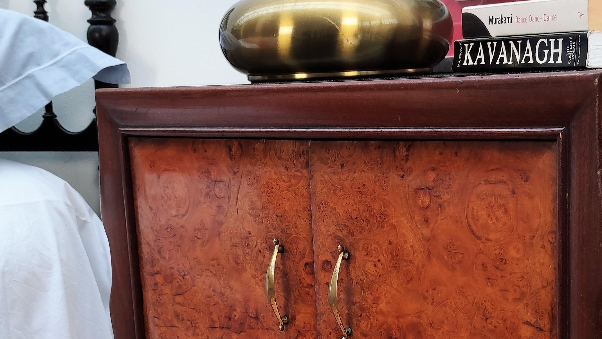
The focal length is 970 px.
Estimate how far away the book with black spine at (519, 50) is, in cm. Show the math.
Edge pixels: (453, 56), (587, 49)
True size ~ 11.8 cm
Apparent size = sqrt((587 - 453)**2 + (56 - 49)**2) = 134 px
Depth = focal length * true size / apparent size = 970 * 11.8 / 134 = 85.4 cm
